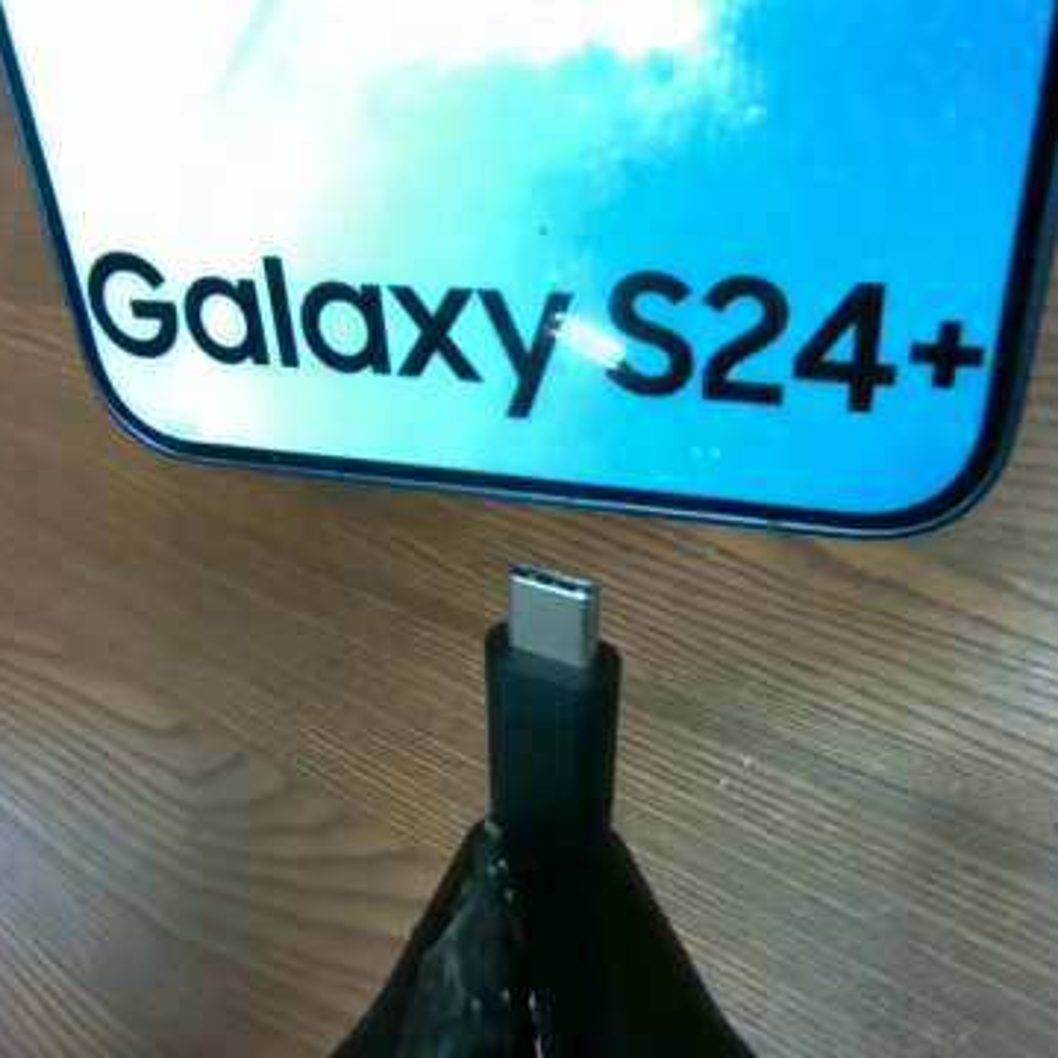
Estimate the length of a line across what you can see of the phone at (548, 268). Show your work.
Physical size ≈ 7.3 cm
Edges: (63, 268), (1047, 268)
Apparent size = 1047 - 63 = 984 px
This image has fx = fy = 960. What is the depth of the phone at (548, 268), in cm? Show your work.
Distance from the camera = focal length · physical size / apparent size = 960 · 7.3 / 984 = 7.1 cm
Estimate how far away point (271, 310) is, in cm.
7.3
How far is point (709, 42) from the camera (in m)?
0.058
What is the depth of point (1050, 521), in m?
0.296
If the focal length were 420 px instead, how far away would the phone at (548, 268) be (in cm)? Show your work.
Distance from the camera = focal length · physical size / apparent size = 420 · 7.3 / 984 = 3.1 cm
